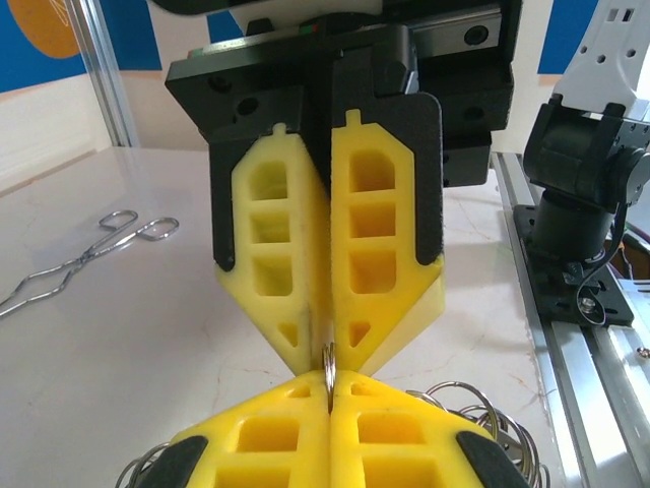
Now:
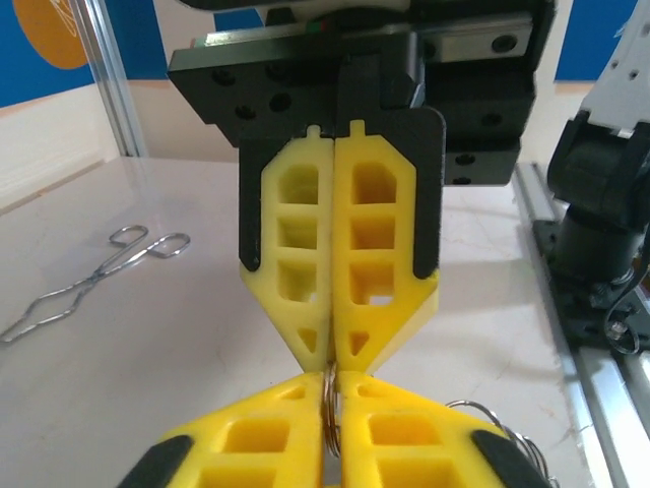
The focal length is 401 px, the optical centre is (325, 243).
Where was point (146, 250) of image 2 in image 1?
[136, 233]
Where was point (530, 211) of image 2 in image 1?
[512, 198]
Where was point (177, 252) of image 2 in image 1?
[166, 235]
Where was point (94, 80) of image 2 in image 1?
[87, 70]
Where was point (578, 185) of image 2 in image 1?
[553, 168]
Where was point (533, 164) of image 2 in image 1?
[514, 153]
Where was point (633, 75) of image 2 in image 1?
[601, 60]
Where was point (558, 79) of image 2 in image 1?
[541, 71]
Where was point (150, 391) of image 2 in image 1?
[136, 362]
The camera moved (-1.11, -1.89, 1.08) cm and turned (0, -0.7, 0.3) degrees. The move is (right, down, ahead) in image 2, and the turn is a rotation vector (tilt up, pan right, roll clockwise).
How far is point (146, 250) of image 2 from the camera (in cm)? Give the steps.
Match in image 1: (136, 233)
Lens distortion: small
Without the rotation = (136, 233) rotated by (0, 0.7, -0.3) degrees = (142, 234)
Parallax in y = 234 - 250 = -16 px
Pixels from centre = 234 - 243 = -9 px
Depth = (focal length · move down - pixels from centre · move ahead) / parallax = (401 · (-1.89) - (-9) · 1.08) / (-16) = (-757.89 - (-9.72)) / (-16) = -748.17 / (-16) = 46.8 cm
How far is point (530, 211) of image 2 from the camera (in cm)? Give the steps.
Match in image 1: (512, 198)
Lens distortion: small
Without the rotation = (512, 198) rotated by (0, 0.7, -0.3) degrees = (518, 197)
Parallax in y = 197 - 211 = -14 px
Pixels from centre = 197 - 243 = -46 px
Depth = (focal length · move down - pixels from centre · move ahead) / parallax = (401 · (-1.89) - (-46) · 1.08) / (-14) = (-757.89 - (-49.68)) / (-14) = -708.21 / (-14) = 50.6 cm
